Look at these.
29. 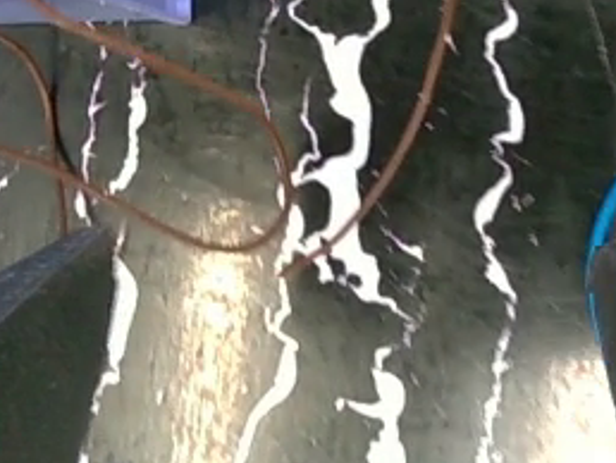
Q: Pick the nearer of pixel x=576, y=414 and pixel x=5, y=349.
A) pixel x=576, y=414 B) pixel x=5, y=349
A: B
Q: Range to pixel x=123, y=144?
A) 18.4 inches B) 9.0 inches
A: B
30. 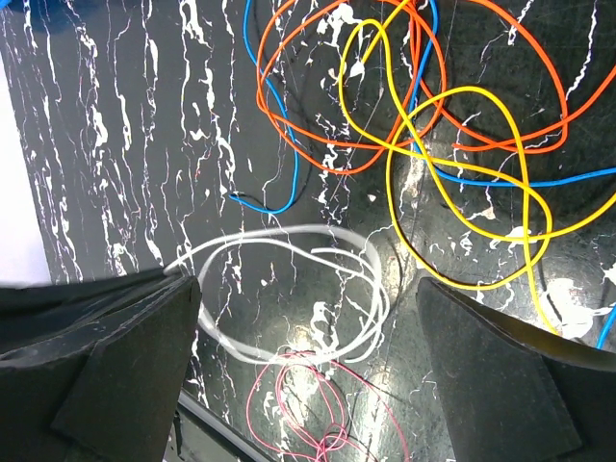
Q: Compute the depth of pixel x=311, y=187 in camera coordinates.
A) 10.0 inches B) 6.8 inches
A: A
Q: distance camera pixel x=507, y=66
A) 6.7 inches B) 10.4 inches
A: A
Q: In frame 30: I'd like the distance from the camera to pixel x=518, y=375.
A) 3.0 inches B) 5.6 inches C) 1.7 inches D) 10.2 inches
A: A
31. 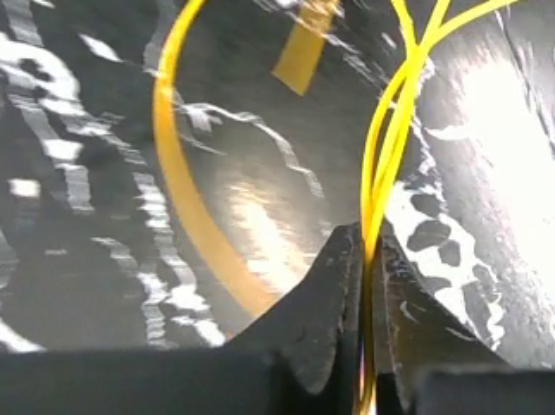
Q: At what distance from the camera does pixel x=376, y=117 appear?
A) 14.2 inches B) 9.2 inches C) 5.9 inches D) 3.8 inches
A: B
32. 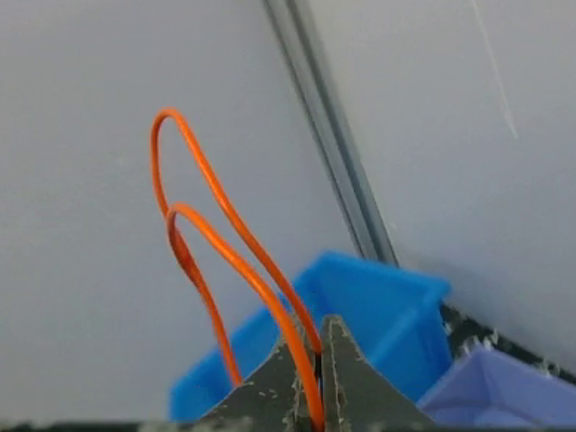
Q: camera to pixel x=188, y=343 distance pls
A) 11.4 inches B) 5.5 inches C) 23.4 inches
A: C
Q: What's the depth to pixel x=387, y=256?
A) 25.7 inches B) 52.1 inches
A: A
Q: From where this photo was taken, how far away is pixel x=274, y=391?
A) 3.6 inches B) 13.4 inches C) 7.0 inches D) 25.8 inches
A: A
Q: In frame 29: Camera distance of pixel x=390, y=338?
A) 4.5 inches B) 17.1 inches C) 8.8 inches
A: C
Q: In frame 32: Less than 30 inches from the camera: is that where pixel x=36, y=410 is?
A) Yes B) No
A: A
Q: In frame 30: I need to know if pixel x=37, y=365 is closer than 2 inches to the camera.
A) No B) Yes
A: A
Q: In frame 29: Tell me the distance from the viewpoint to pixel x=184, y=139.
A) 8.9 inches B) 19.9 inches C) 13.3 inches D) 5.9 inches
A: A
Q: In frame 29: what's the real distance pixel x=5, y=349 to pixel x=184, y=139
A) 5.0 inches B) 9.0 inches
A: A
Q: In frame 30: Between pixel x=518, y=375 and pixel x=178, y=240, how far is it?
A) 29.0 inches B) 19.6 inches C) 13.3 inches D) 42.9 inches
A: C
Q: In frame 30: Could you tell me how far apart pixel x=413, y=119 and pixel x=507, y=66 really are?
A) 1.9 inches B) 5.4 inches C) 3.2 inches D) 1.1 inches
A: A
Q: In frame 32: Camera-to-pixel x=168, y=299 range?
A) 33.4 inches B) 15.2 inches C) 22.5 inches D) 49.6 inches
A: C
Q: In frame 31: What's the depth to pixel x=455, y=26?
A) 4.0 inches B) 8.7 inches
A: B
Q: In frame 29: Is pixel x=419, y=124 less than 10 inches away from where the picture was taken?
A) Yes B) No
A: A
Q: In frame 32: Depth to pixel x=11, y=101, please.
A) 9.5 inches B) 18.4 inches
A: B
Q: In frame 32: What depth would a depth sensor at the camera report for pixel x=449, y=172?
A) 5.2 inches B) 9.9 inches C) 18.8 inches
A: C
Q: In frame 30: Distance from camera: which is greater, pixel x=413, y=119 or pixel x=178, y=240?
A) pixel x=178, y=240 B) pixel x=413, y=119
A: A
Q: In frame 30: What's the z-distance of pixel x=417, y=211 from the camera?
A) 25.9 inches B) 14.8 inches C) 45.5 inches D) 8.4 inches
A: D
